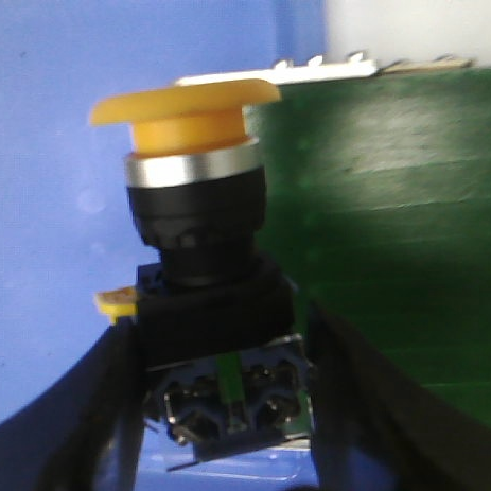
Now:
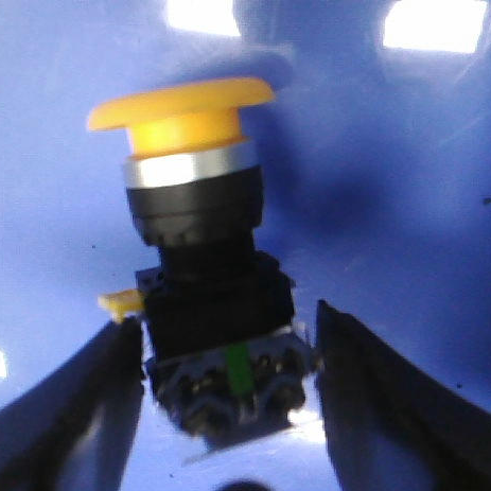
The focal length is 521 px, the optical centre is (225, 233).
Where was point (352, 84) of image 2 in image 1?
hidden
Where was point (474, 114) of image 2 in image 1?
hidden
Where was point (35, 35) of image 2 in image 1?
[15, 156]
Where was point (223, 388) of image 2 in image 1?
moved
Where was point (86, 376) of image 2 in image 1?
on the gripper
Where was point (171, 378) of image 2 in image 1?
moved
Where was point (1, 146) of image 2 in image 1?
[2, 210]
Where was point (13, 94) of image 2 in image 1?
[6, 184]
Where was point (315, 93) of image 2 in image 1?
hidden
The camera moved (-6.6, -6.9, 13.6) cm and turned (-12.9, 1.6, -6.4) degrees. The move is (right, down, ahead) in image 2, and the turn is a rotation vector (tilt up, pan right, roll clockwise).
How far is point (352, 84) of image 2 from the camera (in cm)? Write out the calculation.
In image 1: hidden, so can't triangulate
Estimated depth: about 11.8 cm
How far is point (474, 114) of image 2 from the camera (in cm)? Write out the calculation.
In image 1: hidden, so can't triangulate
Estimated depth: about 11.3 cm
